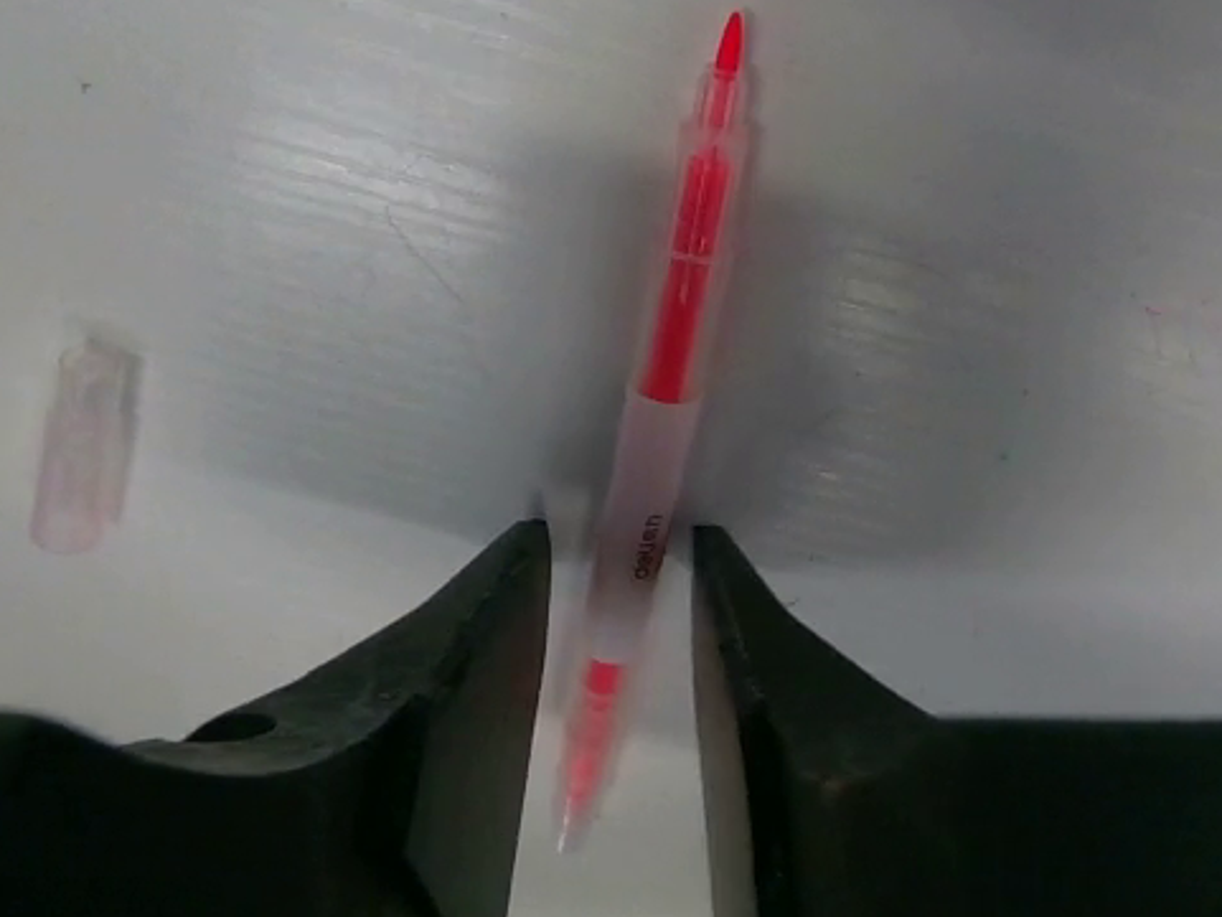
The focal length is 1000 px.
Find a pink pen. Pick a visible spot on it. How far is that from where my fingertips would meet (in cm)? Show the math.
Where the fingertips would meet: pixel (615, 550), depth ≈ 14.9 cm
Pink pen: pixel (669, 377), depth ≈ 13.0 cm
Forward = object depth − fingertip depth = 13.0 − 14.9 = -1.9 cm
Right of the fingertips ≈ 0.8 cm
Down from the fingertips ≈ -2.5 cm
Distance = √(forward² + right² + down²) = √((-1.9)² + 0.8² + (-2.5)²) = 3.2 cm
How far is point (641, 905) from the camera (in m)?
0.203
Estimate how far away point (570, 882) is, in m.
0.200
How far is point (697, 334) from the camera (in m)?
0.126
